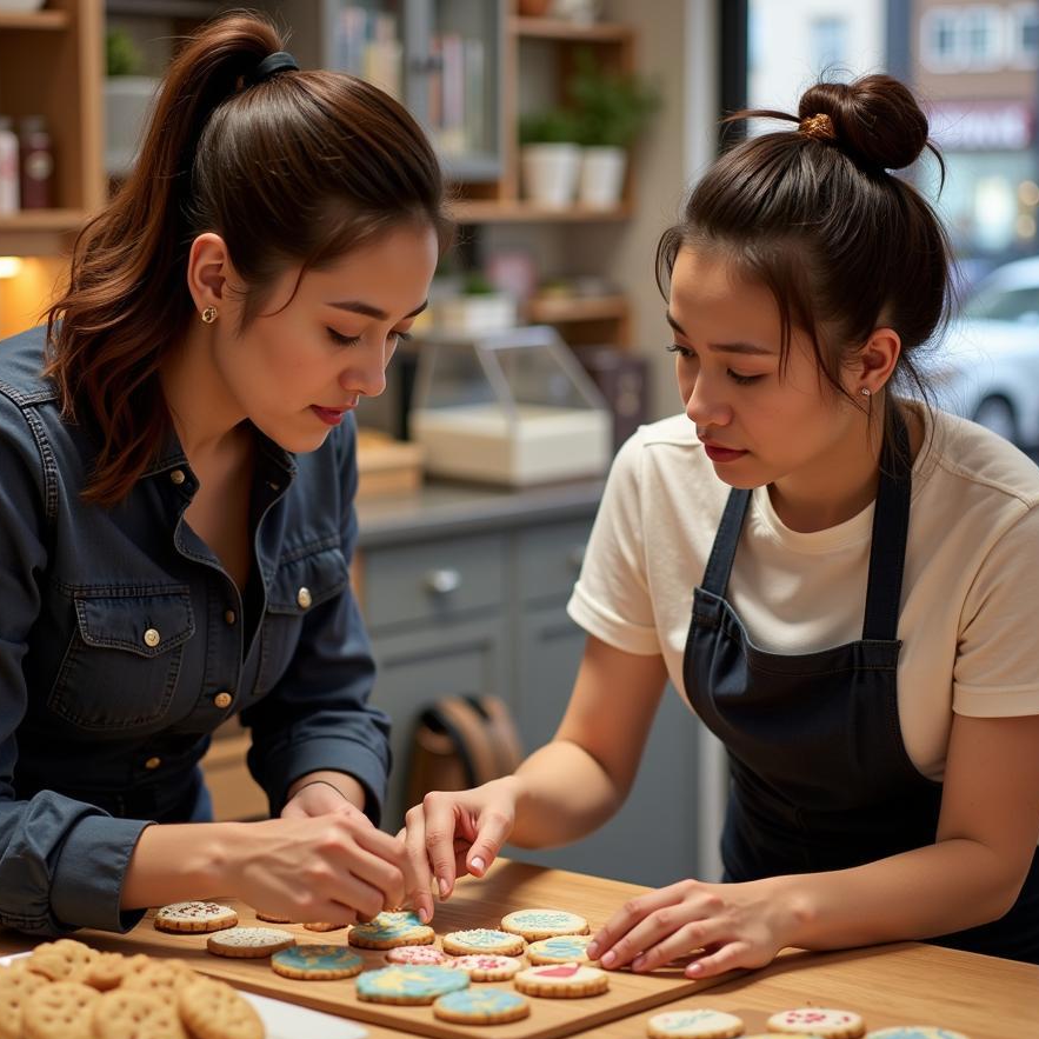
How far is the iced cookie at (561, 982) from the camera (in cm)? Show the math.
Edges: (513, 982), (608, 982)
Physical span ≈ 7.1 cm
Span in pixels = 608 − 513 = 95 px
Focal length ≈ 1830 px
Depth = focal length × physical span / span in pixels = 1830 × 7.1 / 95 = 136.8 cm
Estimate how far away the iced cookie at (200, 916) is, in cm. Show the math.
Edges: (154, 918), (238, 918)
Physical span ≈ 7.1 cm
Span in pixels = 238 − 154 = 84 px
Depth = focal length × physical span / span in pixels = 1830 × 7.1 / 84 = 154.7 cm
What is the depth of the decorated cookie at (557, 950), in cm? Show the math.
Edges: (525, 951), (587, 949)
Physical span ≈ 5.0 cm
Span in pixels = √((587 − 525)² + (951 − 949)²) = 62 px
Depth = focal length × physical span / span in pixels = 1830 × 5.0 / 62 = 147.6 cm
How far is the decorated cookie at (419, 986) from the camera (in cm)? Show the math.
Edges: (354, 986), (468, 985)
Physical span ≈ 8.5 cm
Span in pixels = √((468 − 354)² + (986 − 985)²) = 114 px
Depth = focal length × physical span / span in pixels = 1830 × 8.5 / 114 = 136.4 cm
